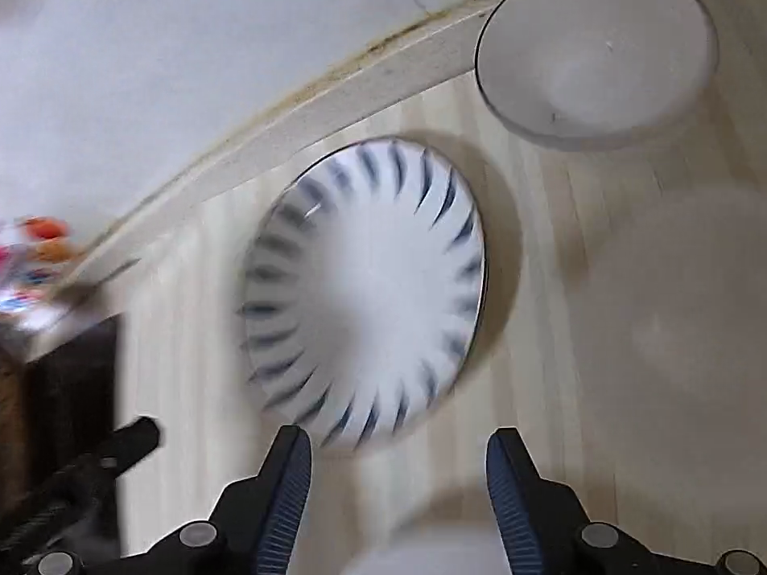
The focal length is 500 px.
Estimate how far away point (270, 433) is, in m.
0.323
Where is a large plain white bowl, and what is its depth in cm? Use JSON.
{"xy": [599, 54], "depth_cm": 23.2}
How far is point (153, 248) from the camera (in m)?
0.468
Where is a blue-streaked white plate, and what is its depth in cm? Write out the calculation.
Location: (366, 261)
Opposite edges: (362, 142), (362, 443)
Size in pixels = 443 - 142 = 301 px
Actual size ≈ 17.7 cm
Depth = focal length · actual size / size in pixels = 500 · 17.7 / 301 = 29.4 cm
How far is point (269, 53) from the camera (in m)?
0.264
